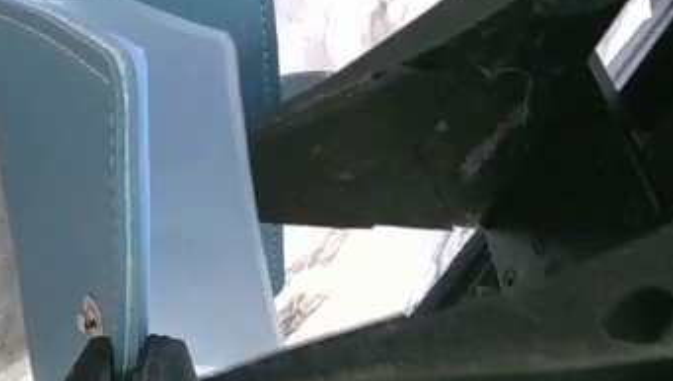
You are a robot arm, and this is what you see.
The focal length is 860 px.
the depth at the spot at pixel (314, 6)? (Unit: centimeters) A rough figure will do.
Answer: 31 centimeters
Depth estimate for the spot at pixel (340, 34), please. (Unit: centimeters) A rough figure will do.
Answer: 32 centimeters
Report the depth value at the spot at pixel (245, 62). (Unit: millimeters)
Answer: 206 millimeters
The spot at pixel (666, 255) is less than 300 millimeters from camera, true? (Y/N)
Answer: Y
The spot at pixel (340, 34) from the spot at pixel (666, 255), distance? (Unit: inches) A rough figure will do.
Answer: 8 inches
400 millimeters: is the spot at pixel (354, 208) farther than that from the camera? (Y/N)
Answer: N
